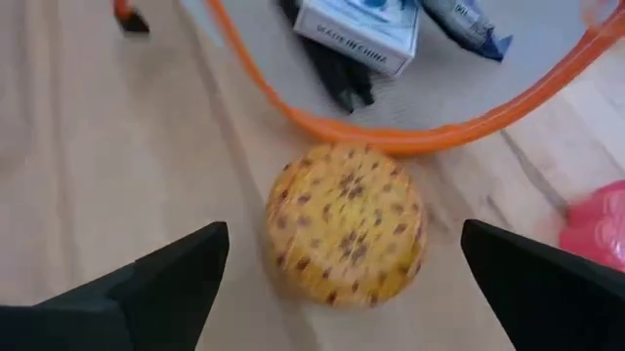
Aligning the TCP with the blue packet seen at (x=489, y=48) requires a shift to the right.
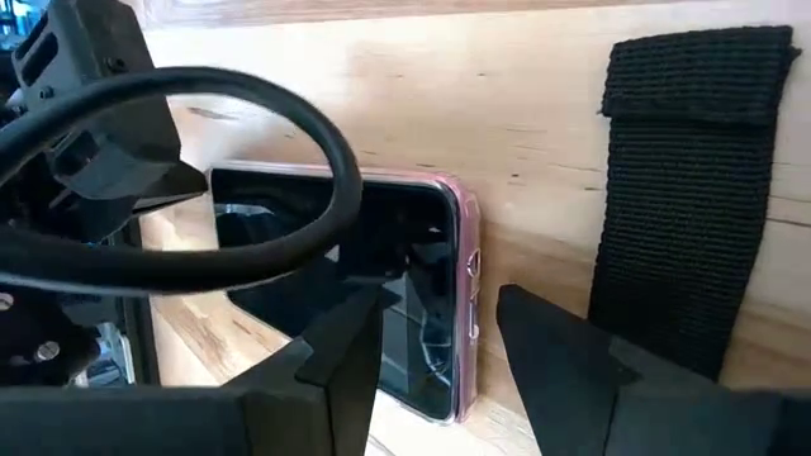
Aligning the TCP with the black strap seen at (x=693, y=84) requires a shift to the right.
